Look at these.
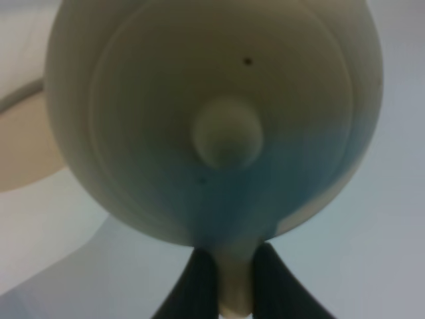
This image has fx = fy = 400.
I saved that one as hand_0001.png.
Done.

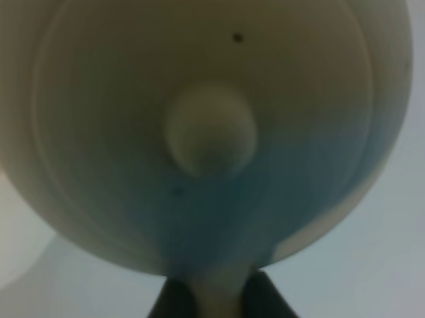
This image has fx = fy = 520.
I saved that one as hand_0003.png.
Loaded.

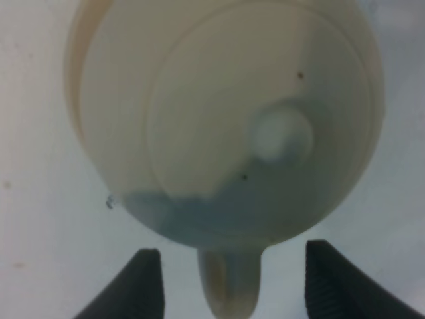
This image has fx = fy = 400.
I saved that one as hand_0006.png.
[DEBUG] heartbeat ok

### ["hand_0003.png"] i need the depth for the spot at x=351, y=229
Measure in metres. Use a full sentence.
The spot at x=351, y=229 is at a depth of 0.428 m.

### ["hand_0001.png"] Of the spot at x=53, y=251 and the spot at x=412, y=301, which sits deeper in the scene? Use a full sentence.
Of the spot at x=53, y=251 and the spot at x=412, y=301, the more distant from the viewpoint is the spot at x=53, y=251.

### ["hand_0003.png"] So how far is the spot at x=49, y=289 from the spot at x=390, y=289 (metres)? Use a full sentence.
A straight line from the spot at x=49, y=289 to the spot at x=390, y=289 would be 0.368 m long.

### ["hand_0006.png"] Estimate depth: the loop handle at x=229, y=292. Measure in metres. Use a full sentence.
The distance between the camera and the loop handle at x=229, y=292 comes out to 0.179 m.

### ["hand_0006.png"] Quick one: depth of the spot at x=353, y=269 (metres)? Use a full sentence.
The z-distance from the camera to the spot at x=353, y=269 is 0.097 m.

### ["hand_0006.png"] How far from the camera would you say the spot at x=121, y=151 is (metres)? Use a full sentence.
The spot at x=121, y=151 lies at roughly 0.145 m from the camera.

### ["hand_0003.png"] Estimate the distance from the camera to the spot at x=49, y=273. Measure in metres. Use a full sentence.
The picture puts the spot at x=49, y=273 at a depth of 0.598 m.

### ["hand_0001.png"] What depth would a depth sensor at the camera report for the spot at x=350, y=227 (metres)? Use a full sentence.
Seen from the camera, the spot at x=350, y=227 lies at a depth of 0.422 m.

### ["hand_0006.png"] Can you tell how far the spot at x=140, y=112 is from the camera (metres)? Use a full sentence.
Measured from the camera, the spot at x=140, y=112 is 0.140 m away.

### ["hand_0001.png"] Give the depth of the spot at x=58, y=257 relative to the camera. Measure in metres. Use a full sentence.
The spot at x=58, y=257 lies at roughly 0.565 m from the camera.

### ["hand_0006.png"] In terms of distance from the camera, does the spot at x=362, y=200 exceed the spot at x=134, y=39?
yes

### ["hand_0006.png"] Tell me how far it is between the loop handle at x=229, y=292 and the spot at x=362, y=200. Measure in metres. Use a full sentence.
The straight-line distance between the loop handle at x=229, y=292 and the spot at x=362, y=200 is 0.071 m.

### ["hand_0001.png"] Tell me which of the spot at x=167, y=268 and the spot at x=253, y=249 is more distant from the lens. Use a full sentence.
Comparing how far the spot at x=167, y=268 and the spot at x=253, y=249 are from the camera, the farther is the spot at x=167, y=268.

